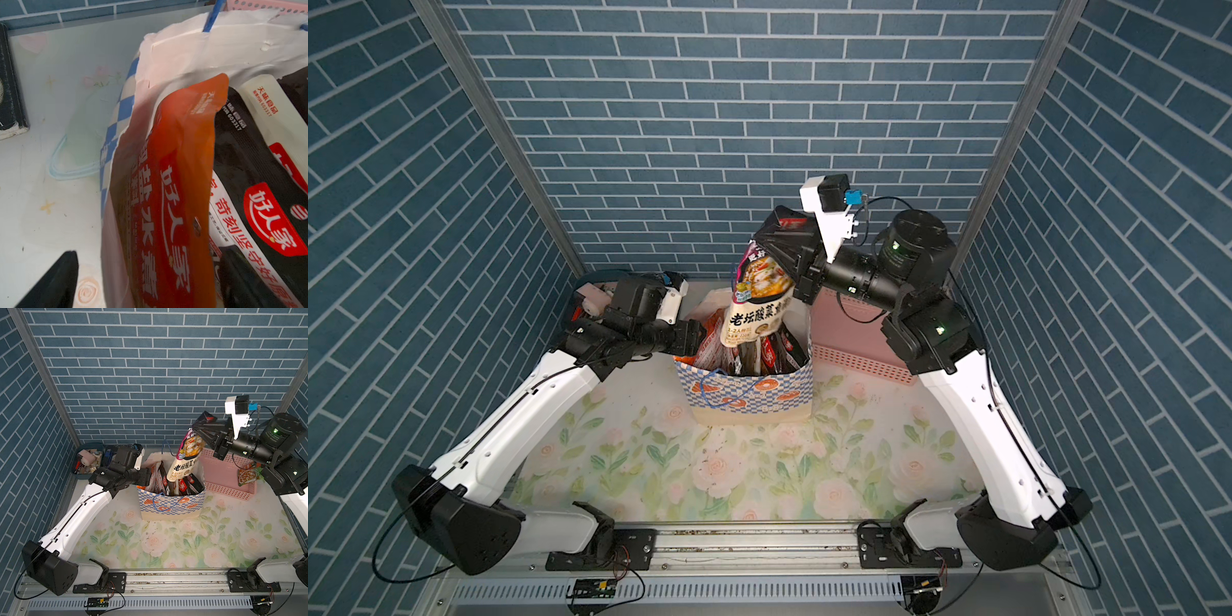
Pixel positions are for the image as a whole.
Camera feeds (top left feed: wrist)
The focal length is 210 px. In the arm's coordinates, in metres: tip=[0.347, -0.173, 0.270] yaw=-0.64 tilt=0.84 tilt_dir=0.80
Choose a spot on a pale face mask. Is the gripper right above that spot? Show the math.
Pale face mask: pixel (79, 142)
Where the gripper would land: (125, 229)
Error right in the image ≈ -0.086 m
Error up in the image ≈ 0.133 m
Image right, in the arm's axes = (cos(yaw), sin(yaw)) = (cos(-0.64), sin(-0.64)) = (0.802, -0.597)
Image up, in the arm's axes = (-sin(yaw), cos(yaw)) = (0.597, 0.802)
Move = error right * image right + error up * image up = -0.086 * (0.802, -0.597) + 0.133 * (0.597, 0.802) = (0.010, 0.158) m
Target = tip + move = (0.347, -0.173) + (0.010, 0.158) = (0.357, -0.015) m
Length of the move = sqrt(0.010^2 + 0.158^2) = 0.158 m
Lined up (within 0.02 m)? 0.158 >= 0.02, so no
